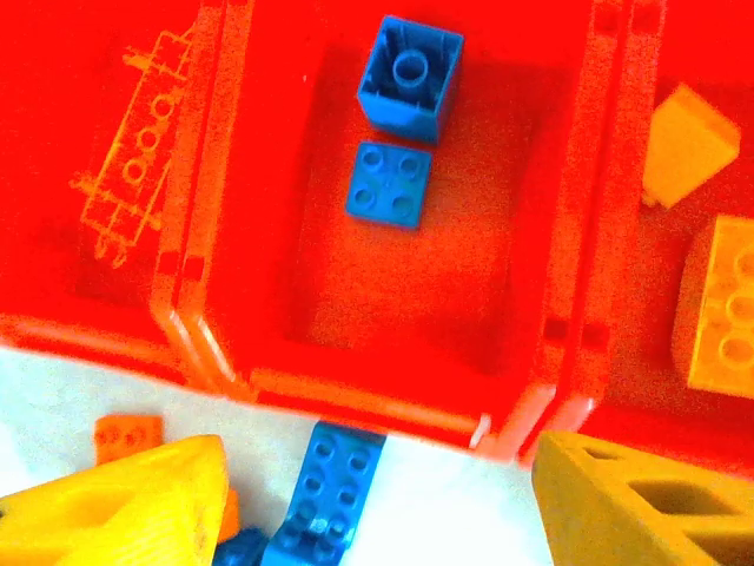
Which object is more distant from the gripper's fingertips, the blue block at <409, 83> or the yellow brick at <695, 140>?
=> the yellow brick
Quick one: in the image, is the blue block at <409, 83> right of the orange lego at <713, 333> or left of it?
=> left
Which way along the left-right axis of the frame is the hand from the blue brick at <247, 547>?
=> right
Looking at the frame, which way is the blue brick at <247, 547> from the orange lego at <713, 333>, up or down?
=> down
